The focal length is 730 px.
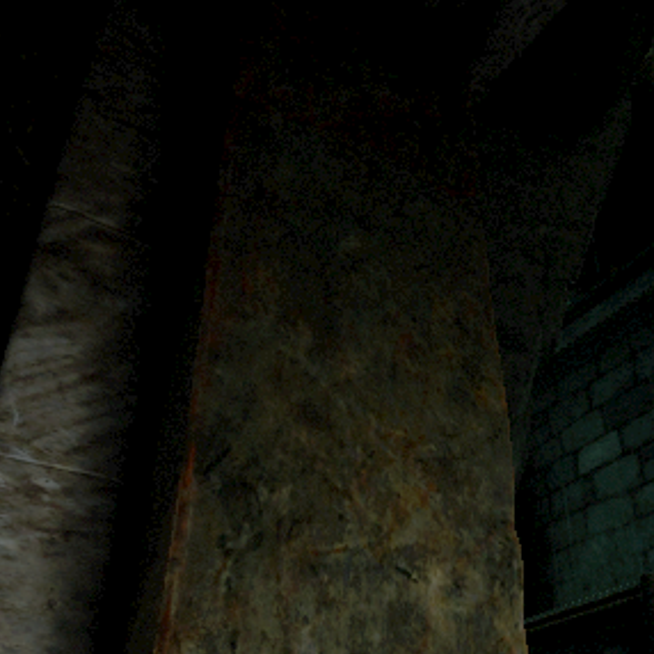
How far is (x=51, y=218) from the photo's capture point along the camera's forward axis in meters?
1.40

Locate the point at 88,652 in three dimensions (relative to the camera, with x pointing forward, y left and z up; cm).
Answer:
(102, 34, -46)

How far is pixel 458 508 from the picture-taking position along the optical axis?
119cm

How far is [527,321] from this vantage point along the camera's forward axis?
3.25 m

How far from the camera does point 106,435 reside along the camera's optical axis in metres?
1.22

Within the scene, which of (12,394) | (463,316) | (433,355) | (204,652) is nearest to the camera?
(204,652)

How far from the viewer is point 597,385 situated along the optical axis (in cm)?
1346

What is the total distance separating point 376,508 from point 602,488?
41.3ft

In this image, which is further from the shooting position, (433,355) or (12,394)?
(433,355)

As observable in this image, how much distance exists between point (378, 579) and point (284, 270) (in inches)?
21.1

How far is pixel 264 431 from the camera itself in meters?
1.08

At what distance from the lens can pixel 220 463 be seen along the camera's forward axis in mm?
1019

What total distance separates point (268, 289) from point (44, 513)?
478mm

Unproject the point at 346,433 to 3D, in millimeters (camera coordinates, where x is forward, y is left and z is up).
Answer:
(1153, -32, -171)

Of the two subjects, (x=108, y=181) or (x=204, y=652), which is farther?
(x=108, y=181)

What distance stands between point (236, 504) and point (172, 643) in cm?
20

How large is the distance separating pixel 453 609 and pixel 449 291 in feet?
2.13

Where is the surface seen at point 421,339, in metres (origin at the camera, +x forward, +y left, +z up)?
(1.36, -0.18, -0.03)

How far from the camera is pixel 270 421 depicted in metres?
1.10

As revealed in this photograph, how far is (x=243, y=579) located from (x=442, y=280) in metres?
0.76

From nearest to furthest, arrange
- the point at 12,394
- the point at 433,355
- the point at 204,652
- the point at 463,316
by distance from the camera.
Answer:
1. the point at 204,652
2. the point at 12,394
3. the point at 433,355
4. the point at 463,316

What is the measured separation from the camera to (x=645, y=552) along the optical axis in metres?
11.0

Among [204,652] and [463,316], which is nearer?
[204,652]
